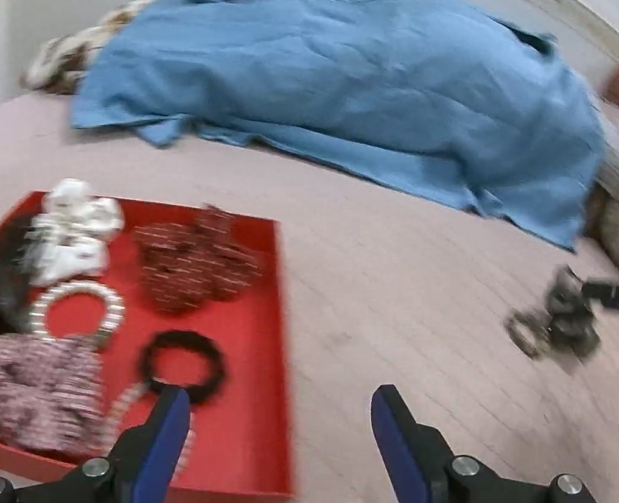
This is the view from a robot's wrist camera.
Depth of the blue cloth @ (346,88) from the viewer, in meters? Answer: about 0.549 m
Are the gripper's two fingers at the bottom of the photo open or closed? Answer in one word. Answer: Open
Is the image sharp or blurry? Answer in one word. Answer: Blurry
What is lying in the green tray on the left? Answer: The tray is red; it holds scrunchies and hair ties.
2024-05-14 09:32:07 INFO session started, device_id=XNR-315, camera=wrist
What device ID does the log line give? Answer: XNR-315
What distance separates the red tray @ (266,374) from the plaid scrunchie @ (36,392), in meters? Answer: about 0.139 m
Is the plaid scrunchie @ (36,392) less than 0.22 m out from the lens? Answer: yep
